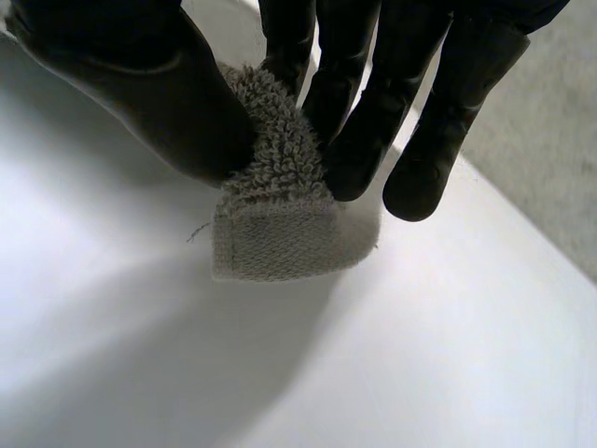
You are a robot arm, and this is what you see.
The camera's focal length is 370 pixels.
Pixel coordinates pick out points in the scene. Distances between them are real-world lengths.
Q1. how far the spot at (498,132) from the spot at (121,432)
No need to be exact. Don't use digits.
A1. six hundred twenty-three millimetres

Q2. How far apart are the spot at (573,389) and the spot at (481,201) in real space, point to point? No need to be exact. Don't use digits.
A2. two hundred seventy-seven millimetres

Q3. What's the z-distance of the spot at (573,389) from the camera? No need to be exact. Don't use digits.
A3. three hundred seventeen millimetres

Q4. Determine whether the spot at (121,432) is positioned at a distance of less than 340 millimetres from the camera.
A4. yes

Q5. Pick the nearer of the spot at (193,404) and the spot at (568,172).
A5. the spot at (193,404)

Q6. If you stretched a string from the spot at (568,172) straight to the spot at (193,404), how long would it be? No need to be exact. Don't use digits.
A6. six hundred three millimetres

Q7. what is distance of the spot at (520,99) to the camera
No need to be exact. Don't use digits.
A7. five hundred forty-seven millimetres

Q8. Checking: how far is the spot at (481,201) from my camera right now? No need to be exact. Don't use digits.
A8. five hundred twenty-nine millimetres

